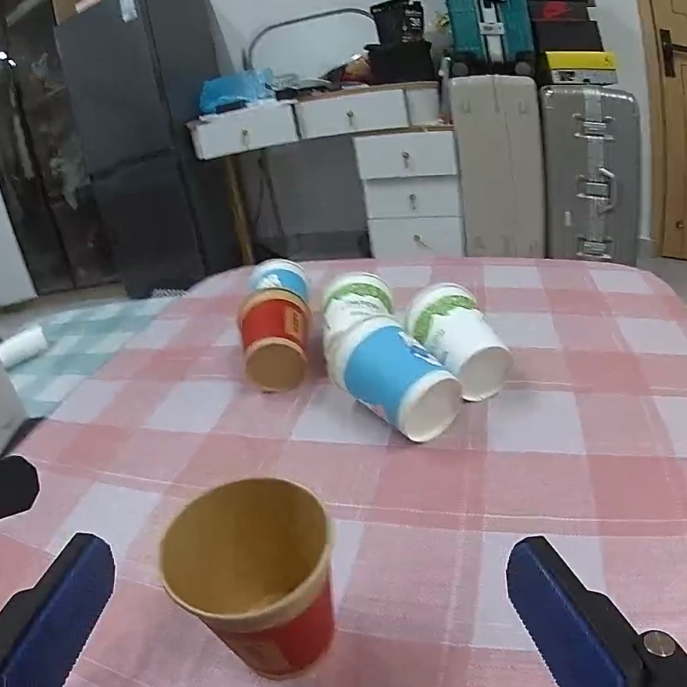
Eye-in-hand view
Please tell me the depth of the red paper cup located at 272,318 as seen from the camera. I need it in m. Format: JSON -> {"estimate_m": 0.420}
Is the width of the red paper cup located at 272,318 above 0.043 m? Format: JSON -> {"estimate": true}
